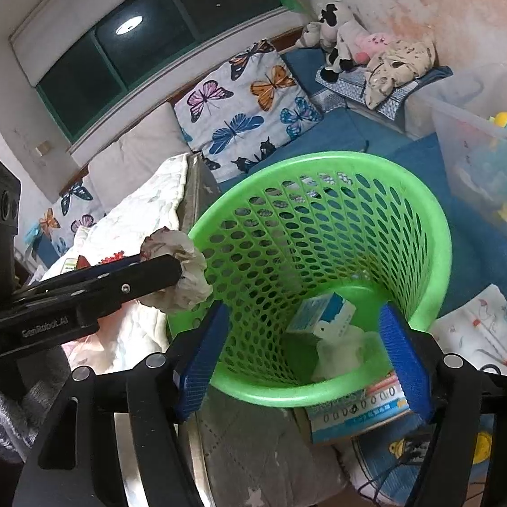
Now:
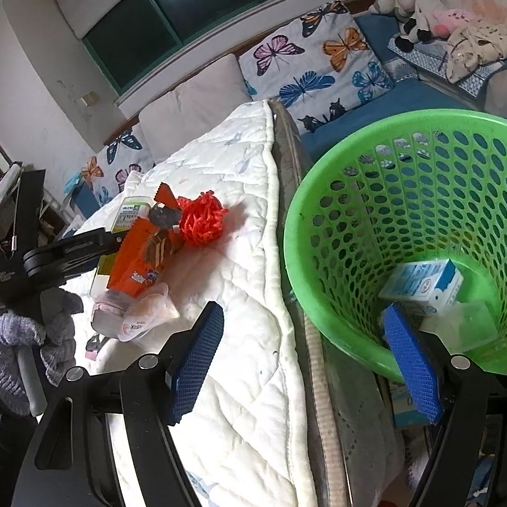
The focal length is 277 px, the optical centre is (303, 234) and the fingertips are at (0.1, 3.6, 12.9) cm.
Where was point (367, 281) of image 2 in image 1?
[281, 314]
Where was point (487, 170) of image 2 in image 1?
[359, 203]
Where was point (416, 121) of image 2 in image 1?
[281, 170]
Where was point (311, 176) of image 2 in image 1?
[193, 233]
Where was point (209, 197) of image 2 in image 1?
[119, 257]
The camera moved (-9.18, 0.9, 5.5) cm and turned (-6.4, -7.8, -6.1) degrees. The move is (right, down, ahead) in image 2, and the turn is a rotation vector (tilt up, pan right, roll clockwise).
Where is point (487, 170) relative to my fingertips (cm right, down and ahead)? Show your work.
Match in image 1: (359, 203)
Lens distortion: too large to triangulate
Depth ~ 25.6 cm
Right of the camera ~ 20.8 cm
Down from the camera ~ -7.3 cm
From the fingertips = (right, down, depth) - fingertips = (20.8, -7.3, 25.6) - (0.1, 3.6, 12.9) = (20.7, -10.9, 12.7) cm
Between the fingers? no
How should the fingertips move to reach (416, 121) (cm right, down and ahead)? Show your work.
Match in image 1: (281, 170)
Lens distortion: too large to triangulate
Depth ~ 26.2 cm
Right of the camera ~ 12.1 cm
Down from the camera ~ -12.2 cm
From the fingertips = (right, down, depth) - fingertips = (12.1, -12.2, 26.2) - (0.1, 3.6, 12.9) = (12.0, -15.8, 13.3) cm
Between the fingers? no
